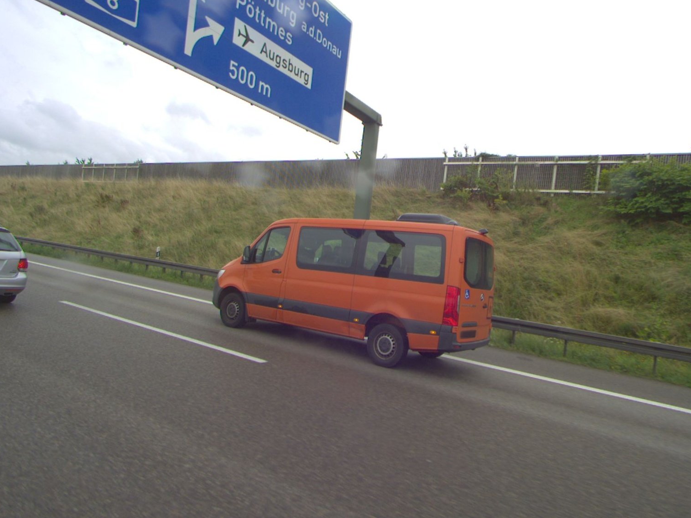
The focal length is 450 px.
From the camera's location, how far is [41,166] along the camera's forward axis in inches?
2258

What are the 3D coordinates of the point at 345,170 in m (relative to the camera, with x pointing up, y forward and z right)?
(5.76, 30.98, 0.01)

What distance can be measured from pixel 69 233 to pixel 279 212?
18.1 m

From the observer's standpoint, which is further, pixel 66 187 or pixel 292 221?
pixel 66 187

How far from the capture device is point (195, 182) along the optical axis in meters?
40.2

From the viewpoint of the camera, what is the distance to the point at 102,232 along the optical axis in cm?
3441

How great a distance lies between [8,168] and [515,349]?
242 ft

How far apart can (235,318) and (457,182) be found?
16663 millimetres

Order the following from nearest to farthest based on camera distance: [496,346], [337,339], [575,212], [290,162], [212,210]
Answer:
[496,346]
[337,339]
[575,212]
[212,210]
[290,162]

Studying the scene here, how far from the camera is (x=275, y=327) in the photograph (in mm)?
8650

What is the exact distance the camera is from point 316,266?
27.0 feet

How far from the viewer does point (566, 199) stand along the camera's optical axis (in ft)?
71.2

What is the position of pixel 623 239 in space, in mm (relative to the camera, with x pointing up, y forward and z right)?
(722, 17021, 10960)

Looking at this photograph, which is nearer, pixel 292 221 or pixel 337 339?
pixel 337 339

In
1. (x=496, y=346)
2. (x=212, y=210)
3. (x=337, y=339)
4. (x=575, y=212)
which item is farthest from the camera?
(x=212, y=210)

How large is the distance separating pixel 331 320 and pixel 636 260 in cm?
1330

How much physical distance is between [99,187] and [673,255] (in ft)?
151

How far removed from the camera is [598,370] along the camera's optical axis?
9630mm

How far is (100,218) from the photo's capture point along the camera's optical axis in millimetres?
36202

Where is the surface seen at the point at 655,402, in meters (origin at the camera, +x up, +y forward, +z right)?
(-2.25, 6.96, 5.05)

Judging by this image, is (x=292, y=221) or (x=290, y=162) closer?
(x=292, y=221)

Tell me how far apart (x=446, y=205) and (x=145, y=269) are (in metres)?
15.2

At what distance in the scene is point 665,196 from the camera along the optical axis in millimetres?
17438
